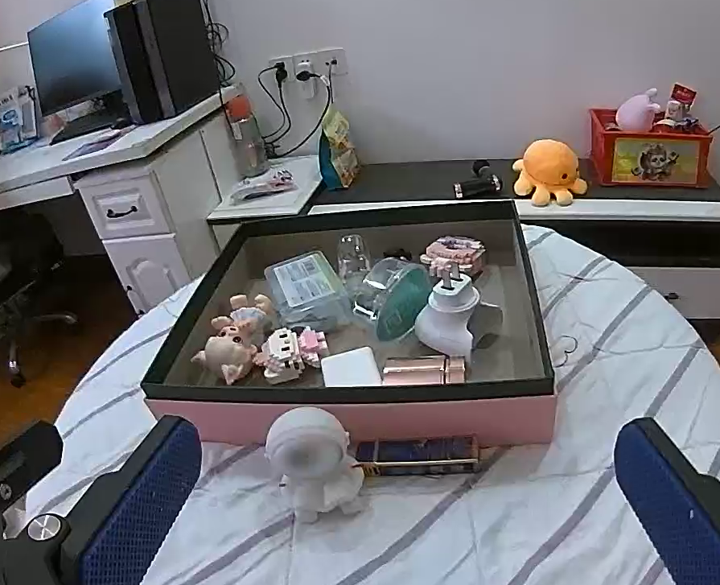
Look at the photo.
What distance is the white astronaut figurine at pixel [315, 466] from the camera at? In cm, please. The depth is 26.7 centimetres.
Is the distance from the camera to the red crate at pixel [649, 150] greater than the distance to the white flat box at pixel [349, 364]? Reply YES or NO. YES.
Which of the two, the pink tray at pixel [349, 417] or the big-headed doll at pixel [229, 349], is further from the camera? The big-headed doll is further away.
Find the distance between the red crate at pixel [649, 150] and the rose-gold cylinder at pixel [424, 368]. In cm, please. Roughly 115.4 centimetres in a straight line.
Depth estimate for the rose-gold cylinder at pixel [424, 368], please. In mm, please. About 304 millimetres from the camera.
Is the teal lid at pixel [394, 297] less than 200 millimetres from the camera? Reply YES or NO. NO.
